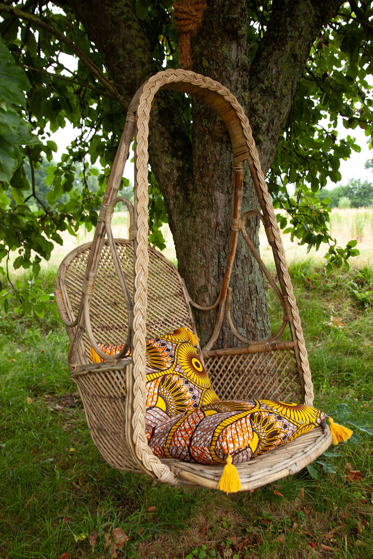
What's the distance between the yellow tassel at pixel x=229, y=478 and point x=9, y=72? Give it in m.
1.09 m
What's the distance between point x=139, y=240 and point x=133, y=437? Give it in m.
0.52 m
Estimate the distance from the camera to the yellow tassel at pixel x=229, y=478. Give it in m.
1.44 m
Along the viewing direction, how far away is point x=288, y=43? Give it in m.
2.13 m
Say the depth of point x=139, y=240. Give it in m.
1.54 m
